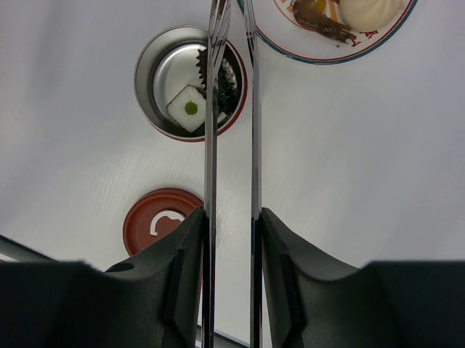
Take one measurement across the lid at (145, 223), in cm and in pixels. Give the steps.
True size ~ 9.9 cm
Endpoints: (123, 242), (185, 191)
Apparent size = sqrt((185 - 123)**2 + (242 - 191)**2) = 80 px
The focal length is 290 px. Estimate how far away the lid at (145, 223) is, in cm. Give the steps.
Depth = focal length * true size / apparent size = 290 * 9.9 / 80 = 35.9 cm
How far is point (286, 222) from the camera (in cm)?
36.0
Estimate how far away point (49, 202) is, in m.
0.362
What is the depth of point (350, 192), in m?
0.352
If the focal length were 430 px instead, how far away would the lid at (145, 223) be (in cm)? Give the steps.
Depth = focal length * true size / apparent size = 430 * 9.9 / 80 = 53.2 cm
